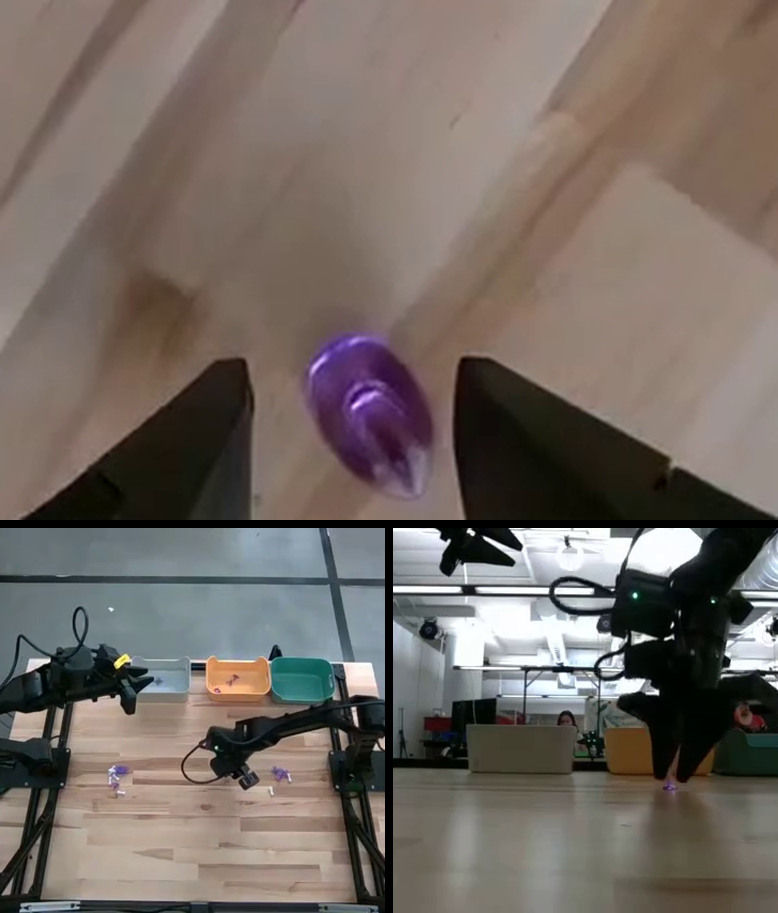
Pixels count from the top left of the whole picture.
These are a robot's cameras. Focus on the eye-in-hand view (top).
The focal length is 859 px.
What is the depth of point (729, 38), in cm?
12.2
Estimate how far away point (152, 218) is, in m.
0.120
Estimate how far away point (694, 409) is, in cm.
12.5
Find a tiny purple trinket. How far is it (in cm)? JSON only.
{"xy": [369, 415], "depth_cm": 11.9}
